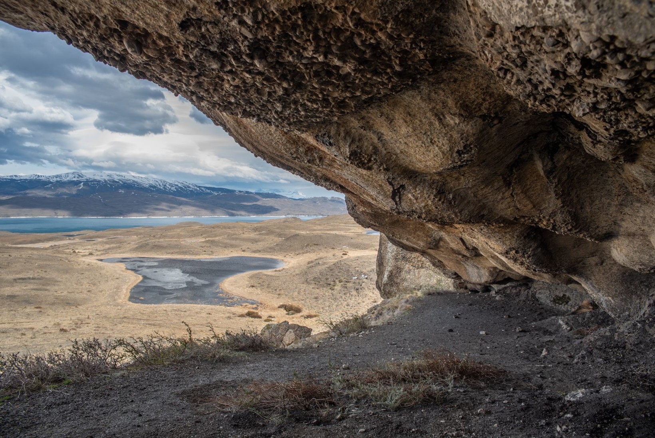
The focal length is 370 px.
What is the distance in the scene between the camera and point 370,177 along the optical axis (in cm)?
591

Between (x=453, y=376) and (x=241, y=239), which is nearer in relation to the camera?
(x=453, y=376)

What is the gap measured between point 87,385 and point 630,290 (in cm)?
916

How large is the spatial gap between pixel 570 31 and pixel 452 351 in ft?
21.9

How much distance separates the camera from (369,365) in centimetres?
682

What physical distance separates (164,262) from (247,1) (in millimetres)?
41896

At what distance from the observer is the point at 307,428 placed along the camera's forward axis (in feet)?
13.3

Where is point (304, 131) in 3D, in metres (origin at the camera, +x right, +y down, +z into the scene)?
(-0.29, -1.12, 4.77)

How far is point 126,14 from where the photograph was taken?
9.60ft

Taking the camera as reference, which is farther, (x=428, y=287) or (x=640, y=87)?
(x=428, y=287)

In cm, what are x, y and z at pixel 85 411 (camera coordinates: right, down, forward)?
(-323, 257, 496)

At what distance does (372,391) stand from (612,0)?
440 cm

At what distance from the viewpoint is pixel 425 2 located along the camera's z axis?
103 inches

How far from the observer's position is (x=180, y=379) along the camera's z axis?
632cm

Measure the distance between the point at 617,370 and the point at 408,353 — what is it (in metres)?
3.49

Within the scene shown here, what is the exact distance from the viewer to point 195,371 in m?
6.82

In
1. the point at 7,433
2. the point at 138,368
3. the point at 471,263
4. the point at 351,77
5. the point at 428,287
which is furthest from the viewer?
the point at 428,287

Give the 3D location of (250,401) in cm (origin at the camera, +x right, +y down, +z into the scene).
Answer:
(-96, 227, 462)

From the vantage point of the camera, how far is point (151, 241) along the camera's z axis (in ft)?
175

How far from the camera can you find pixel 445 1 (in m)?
2.64

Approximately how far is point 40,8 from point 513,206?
19.8 ft

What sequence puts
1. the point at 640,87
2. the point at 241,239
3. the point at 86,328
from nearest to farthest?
the point at 640,87
the point at 86,328
the point at 241,239

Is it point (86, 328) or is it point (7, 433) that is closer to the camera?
point (7, 433)
